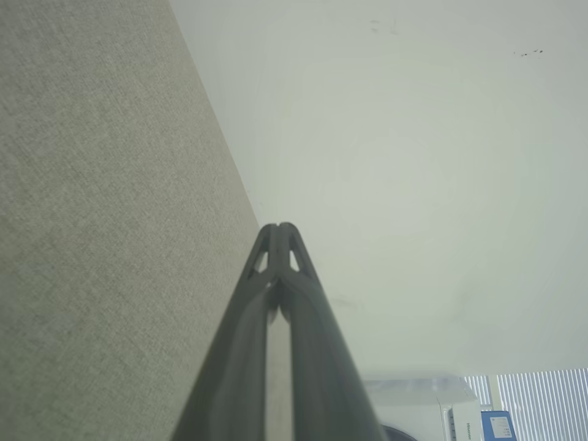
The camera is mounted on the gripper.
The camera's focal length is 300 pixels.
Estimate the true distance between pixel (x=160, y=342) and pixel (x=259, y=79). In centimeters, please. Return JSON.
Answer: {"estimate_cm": 48.0}
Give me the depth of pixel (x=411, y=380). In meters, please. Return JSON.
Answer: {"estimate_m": 1.203}
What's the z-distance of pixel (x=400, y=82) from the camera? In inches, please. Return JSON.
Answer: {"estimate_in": 21.3}
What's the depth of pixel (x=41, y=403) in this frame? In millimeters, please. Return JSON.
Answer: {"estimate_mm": 137}
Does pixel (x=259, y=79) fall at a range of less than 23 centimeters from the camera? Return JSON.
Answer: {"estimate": false}
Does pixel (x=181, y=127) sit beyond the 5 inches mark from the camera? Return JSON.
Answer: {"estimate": true}
